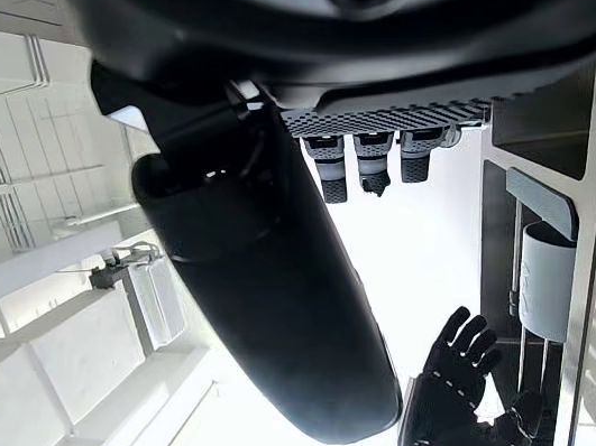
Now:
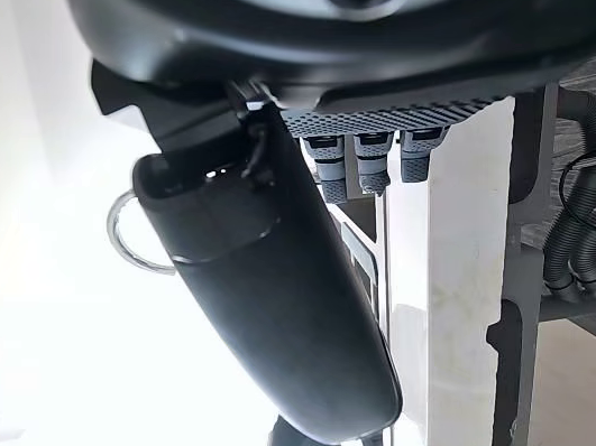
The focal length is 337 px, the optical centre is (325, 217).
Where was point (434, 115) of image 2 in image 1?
on the gripper
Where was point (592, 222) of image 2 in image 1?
out of view
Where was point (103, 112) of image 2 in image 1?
on the gripper
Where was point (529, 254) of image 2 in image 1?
out of view
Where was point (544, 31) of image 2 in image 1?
on the gripper
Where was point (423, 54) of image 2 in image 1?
on the gripper
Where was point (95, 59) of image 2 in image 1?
on the gripper
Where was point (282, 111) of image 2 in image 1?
on the gripper
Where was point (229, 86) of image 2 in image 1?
on the gripper
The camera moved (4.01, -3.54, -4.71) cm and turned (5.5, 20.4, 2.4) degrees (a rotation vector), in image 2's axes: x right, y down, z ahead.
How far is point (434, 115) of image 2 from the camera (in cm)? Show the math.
Same point in image 1: it moves with the camera, so can't triangulate
Estimated depth ≈ 8.2 cm
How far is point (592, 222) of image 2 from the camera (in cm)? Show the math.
Same point in image 1: out of view, so can't triangulate
Estimated depth ≈ 58.6 cm
